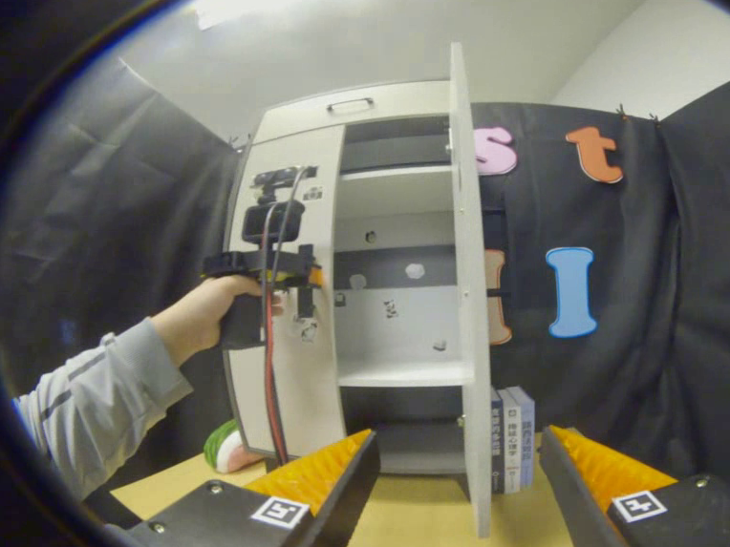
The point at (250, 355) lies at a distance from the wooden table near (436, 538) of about 49.6 cm.
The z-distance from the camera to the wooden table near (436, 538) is 32.1 cm.
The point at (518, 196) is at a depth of 78.5 cm.
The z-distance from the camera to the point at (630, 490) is 4.6 cm.
